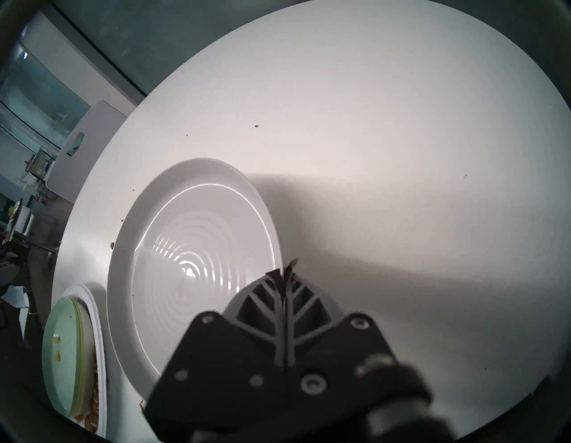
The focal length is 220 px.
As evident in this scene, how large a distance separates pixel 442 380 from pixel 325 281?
0.306ft

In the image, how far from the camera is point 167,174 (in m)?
0.192

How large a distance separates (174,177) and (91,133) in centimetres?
98.9

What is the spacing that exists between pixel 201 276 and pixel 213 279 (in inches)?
0.52

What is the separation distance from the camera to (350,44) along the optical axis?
0.259 meters

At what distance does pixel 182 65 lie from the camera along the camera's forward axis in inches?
20.62

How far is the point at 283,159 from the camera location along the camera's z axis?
0.219 metres

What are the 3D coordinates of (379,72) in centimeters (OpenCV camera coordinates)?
(10.6, -15.7, 21.6)

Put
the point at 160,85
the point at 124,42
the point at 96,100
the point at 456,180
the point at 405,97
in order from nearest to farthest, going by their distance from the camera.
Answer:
the point at 456,180
the point at 405,97
the point at 160,85
the point at 124,42
the point at 96,100

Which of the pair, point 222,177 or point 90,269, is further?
point 90,269

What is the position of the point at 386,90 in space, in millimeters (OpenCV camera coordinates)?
(104, -126, 201)

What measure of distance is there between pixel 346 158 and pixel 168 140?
0.307 meters

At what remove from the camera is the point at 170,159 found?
32.1 centimetres

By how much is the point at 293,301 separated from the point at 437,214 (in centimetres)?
11.6

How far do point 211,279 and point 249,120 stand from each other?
0.670ft

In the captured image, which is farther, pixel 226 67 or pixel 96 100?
pixel 96 100

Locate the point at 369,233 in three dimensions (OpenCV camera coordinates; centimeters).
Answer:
(6.2, 1.2, 15.3)

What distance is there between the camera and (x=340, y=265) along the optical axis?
152 mm

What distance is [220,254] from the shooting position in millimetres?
165

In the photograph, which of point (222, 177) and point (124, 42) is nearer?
point (222, 177)

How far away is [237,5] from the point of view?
1.801ft

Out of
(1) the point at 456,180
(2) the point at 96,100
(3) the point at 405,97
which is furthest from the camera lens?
(2) the point at 96,100

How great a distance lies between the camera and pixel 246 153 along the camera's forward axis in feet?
0.813
